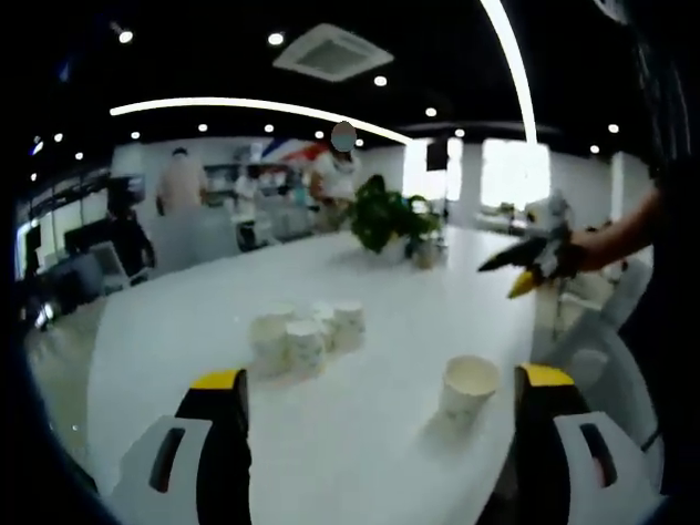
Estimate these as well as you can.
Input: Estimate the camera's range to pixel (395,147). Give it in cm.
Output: 553.8 cm.
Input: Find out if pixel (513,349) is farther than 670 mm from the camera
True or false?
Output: False.
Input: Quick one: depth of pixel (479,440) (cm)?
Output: 20.5 cm.
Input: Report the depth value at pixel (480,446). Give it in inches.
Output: 7.7 in.
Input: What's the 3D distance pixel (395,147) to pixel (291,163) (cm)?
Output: 266.0 cm.
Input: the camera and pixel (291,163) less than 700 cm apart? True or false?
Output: True.
